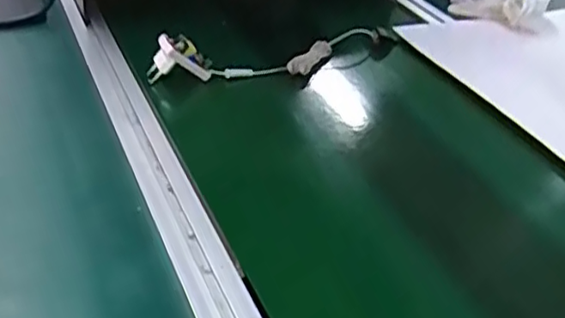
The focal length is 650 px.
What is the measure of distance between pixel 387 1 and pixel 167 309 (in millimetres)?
688

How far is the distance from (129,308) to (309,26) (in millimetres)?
643

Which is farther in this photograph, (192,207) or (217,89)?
(217,89)

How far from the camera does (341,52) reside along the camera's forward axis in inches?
30.91

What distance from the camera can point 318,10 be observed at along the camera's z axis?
0.965 m

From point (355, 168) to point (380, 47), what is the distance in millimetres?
199

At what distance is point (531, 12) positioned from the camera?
86.7cm

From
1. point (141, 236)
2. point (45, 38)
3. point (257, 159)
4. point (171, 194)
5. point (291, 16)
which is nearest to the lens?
point (141, 236)

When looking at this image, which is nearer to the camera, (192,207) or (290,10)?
(192,207)

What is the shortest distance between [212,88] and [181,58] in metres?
0.055

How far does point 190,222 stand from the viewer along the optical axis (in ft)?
1.634

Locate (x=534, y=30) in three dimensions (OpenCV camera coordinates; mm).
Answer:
(337, -172, 868)

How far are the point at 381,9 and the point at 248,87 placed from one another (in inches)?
13.26

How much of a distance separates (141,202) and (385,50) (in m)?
0.415

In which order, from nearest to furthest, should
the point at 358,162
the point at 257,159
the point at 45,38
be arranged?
the point at 358,162 → the point at 45,38 → the point at 257,159

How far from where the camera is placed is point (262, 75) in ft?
2.390

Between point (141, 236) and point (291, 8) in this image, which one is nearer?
point (141, 236)

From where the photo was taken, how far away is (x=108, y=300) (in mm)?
426

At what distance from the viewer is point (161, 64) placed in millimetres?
668

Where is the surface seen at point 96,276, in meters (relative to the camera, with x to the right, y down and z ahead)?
(-0.130, 0.082, 0.451)

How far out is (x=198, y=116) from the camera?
2.417 ft

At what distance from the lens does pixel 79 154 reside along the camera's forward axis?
22.06 inches

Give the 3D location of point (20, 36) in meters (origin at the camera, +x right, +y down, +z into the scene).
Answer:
(-0.316, -0.148, 0.773)
